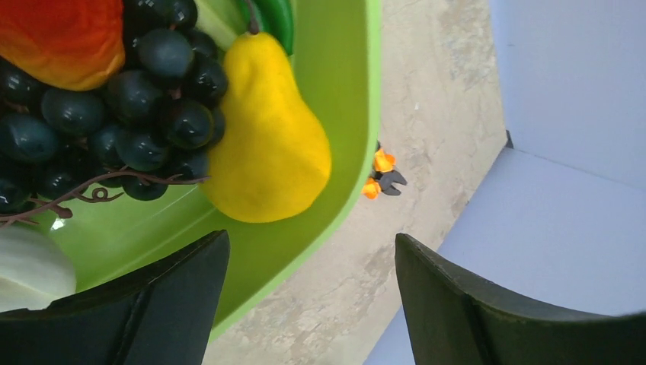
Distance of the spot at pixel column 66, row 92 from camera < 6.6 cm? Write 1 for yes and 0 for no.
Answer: 0
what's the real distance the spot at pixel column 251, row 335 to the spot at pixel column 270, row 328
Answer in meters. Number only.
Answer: 0.023
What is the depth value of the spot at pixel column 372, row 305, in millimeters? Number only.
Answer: 466
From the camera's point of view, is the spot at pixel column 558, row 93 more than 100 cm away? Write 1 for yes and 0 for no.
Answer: 0
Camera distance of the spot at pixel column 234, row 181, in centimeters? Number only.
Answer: 15.6
